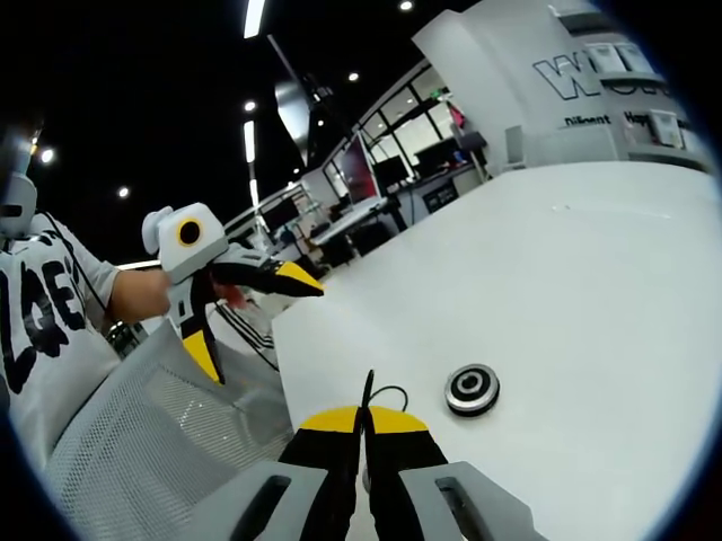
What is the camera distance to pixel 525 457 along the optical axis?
9.4cm

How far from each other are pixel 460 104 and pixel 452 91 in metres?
0.166

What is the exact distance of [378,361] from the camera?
0.259m

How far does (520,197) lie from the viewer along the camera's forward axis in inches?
19.81

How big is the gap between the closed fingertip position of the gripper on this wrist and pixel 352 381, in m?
0.131

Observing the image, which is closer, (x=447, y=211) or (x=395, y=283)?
(x=395, y=283)

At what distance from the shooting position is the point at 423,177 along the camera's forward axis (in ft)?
6.696

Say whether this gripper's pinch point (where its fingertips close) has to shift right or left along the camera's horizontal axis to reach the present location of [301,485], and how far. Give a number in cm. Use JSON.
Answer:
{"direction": "left", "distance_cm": 2.0}

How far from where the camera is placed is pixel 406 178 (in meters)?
2.568

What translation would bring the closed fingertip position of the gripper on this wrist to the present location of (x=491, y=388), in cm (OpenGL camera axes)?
(8.6, -1.0, -1.5)

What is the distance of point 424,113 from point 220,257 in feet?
12.657

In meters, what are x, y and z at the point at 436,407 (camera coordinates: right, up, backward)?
(0.059, -0.098, -0.170)

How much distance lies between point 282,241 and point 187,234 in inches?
142.16

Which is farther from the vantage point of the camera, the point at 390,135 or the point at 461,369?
the point at 390,135

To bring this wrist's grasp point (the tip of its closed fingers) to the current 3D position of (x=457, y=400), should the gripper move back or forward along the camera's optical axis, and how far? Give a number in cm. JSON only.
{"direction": "forward", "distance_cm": 2.2}

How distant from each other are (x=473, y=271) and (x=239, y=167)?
3.971 metres

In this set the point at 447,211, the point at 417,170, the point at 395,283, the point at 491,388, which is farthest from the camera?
the point at 417,170

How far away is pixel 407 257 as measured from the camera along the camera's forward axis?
1.662 feet

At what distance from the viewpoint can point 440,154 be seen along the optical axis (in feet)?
8.174

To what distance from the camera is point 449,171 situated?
196.4 cm

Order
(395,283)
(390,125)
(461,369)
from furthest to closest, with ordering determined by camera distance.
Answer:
(390,125) → (395,283) → (461,369)

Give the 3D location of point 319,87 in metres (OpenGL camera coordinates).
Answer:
(-0.161, 0.737, -0.642)

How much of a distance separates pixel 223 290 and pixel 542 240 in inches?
17.73

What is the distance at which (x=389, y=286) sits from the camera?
0.422 m

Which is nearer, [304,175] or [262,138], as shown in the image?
[262,138]

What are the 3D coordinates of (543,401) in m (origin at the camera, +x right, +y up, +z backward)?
(0.128, -0.082, -0.119)

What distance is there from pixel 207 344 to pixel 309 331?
0.891 ft
